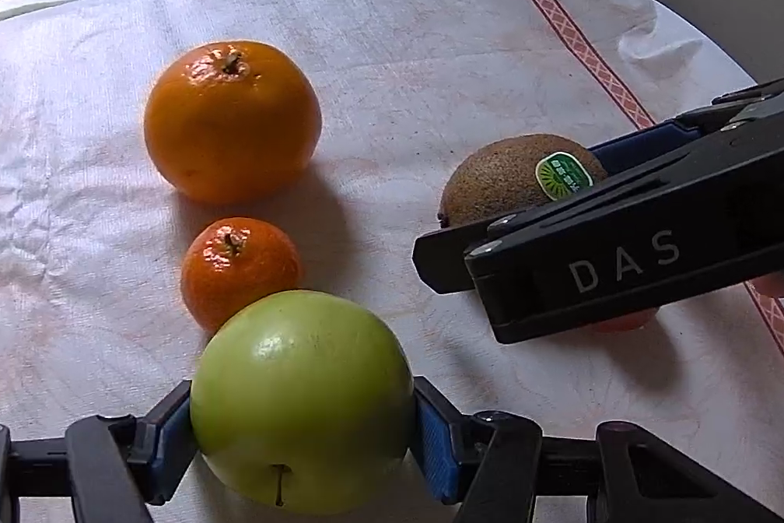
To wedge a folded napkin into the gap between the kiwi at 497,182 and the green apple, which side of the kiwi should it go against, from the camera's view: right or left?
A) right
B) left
B
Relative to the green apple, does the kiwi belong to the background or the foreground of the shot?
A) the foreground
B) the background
B
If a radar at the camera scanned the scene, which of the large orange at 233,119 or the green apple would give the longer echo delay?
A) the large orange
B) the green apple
A
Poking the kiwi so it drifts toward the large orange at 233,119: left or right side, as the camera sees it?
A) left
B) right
B
